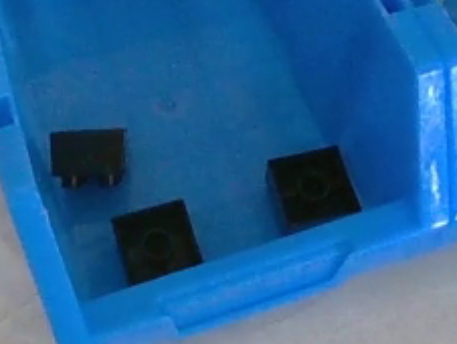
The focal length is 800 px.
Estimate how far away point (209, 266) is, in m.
0.293
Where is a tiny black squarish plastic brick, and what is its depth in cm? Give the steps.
Pixel: (156, 237)
Edge pixels: (122, 252), (193, 230)
Span in pixels = sqrt((193 - 122)^2 + (252 - 230)^2) = 74 px
Actual span: about 3.1 cm
Distance from the camera = focal length * actual span / span in pixels = 800 * 3.1 / 74 = 33.5 cm
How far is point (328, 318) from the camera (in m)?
0.334
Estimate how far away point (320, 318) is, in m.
0.334
